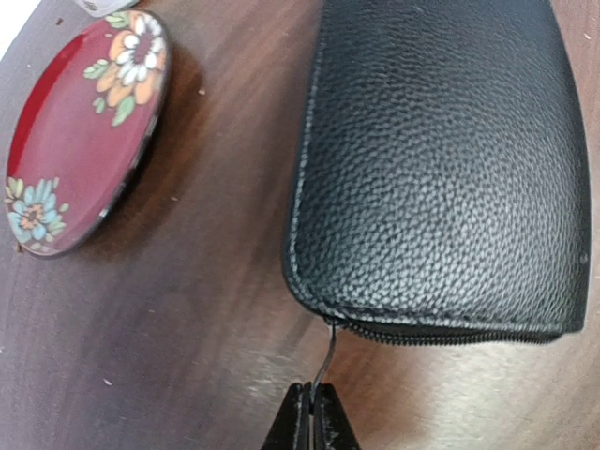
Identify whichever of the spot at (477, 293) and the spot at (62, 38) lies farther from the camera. spot at (62, 38)
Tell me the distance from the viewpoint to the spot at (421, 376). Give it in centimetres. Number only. 10.6
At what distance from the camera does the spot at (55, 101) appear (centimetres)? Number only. 15.9
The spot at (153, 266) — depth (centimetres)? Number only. 13.4
